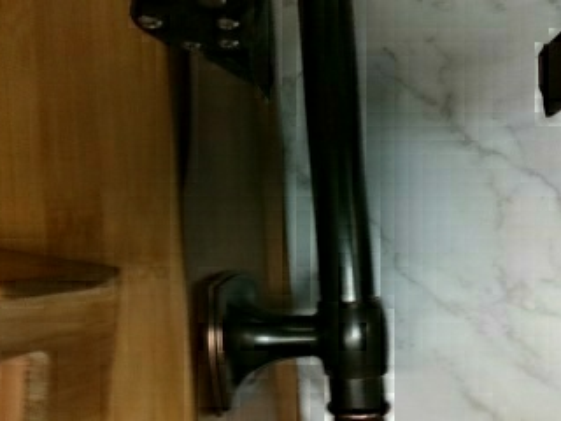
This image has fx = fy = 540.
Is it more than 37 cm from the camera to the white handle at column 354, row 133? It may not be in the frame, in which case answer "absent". absent
The long black bar handle at column 339, row 176 to the spot at pixel column 225, row 188, how far (centimeters)? Leave out the unit. It may not be in the frame, in which case answer "absent". 5.2
